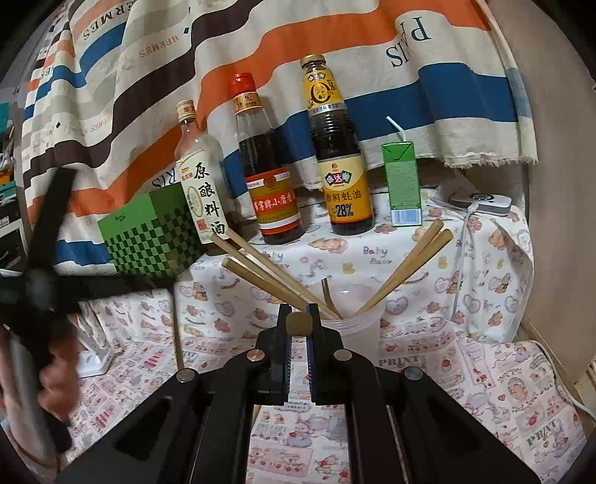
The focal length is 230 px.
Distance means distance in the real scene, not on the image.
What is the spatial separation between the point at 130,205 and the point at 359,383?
1.178 ft

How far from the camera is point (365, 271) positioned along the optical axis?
28.2cm

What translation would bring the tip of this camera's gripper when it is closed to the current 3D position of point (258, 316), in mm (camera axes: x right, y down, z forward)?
(-63, 65, 213)

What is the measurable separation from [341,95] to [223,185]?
208 millimetres

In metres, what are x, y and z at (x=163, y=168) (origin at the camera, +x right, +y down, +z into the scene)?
(-0.274, -0.167, 0.385)

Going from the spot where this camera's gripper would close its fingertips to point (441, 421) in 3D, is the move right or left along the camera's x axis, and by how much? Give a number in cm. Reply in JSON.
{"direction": "right", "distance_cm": 4.4}

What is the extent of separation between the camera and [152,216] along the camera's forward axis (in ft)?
0.895

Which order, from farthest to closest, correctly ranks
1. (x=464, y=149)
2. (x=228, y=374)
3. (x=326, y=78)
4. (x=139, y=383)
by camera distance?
1. (x=139, y=383)
2. (x=326, y=78)
3. (x=464, y=149)
4. (x=228, y=374)

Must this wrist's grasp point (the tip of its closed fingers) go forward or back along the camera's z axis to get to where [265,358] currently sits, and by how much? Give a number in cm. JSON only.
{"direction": "back", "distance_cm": 5.2}

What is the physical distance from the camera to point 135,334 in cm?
41.7

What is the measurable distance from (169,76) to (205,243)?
0.330 meters

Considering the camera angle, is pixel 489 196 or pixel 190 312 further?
pixel 190 312

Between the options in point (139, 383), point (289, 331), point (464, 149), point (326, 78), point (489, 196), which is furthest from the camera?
point (139, 383)

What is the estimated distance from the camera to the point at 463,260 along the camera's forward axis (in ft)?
0.832

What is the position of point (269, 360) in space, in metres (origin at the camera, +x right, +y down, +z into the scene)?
(-0.011, 0.042, 0.080)

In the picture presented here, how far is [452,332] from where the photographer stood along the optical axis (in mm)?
239

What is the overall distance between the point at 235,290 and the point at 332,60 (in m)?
0.360

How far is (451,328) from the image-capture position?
0.808 ft

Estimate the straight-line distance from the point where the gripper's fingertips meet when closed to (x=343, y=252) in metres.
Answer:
0.161

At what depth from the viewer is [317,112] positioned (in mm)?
236

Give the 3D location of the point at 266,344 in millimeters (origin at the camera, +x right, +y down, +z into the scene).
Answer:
(-13, 39, 90)

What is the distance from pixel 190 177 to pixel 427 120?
347mm

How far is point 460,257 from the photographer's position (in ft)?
0.832

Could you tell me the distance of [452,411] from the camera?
0.045m

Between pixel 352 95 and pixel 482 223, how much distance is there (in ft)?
0.800

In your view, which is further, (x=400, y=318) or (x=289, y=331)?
(x=400, y=318)
